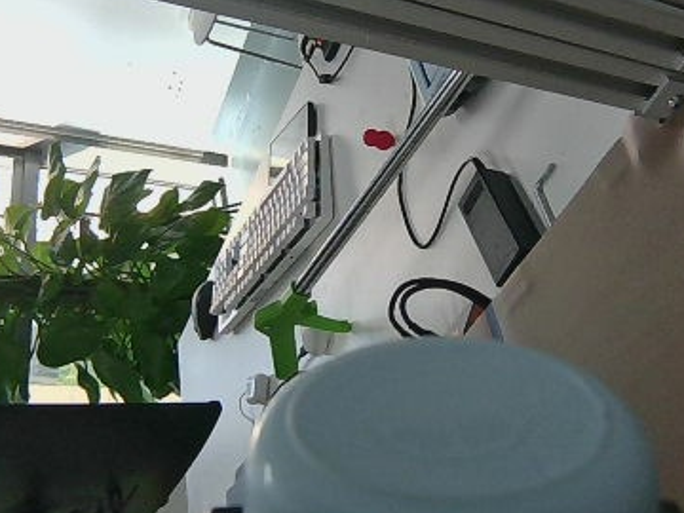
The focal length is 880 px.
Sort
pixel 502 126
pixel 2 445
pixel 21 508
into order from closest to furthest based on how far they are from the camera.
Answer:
pixel 502 126 → pixel 2 445 → pixel 21 508

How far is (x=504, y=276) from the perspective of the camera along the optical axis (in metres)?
0.710

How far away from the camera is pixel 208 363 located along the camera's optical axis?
156.8cm

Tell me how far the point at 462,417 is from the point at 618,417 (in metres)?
0.022

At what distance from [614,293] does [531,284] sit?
83 mm

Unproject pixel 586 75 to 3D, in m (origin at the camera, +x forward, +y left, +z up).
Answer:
(0.455, -0.127, 0.095)

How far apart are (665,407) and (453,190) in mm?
408

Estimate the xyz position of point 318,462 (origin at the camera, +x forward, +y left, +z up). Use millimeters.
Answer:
(113, 3, -26)

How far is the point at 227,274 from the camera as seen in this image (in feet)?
4.715

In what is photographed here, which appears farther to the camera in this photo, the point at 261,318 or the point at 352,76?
the point at 352,76

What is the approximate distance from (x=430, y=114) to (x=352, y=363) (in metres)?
0.688

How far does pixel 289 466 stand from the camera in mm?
114

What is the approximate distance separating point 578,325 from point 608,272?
0.042 meters

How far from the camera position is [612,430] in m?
0.118

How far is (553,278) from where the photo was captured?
581 mm

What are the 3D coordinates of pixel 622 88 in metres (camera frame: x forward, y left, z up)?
(0.467, -0.150, 0.090)

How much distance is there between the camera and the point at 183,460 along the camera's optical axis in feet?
3.530

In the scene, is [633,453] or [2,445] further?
[2,445]

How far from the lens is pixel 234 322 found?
142.8cm

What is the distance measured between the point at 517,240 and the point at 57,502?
699mm

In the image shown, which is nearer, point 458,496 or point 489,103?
point 458,496

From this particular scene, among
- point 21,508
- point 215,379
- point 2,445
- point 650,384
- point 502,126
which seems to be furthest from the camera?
point 215,379

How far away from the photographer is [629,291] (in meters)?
0.514
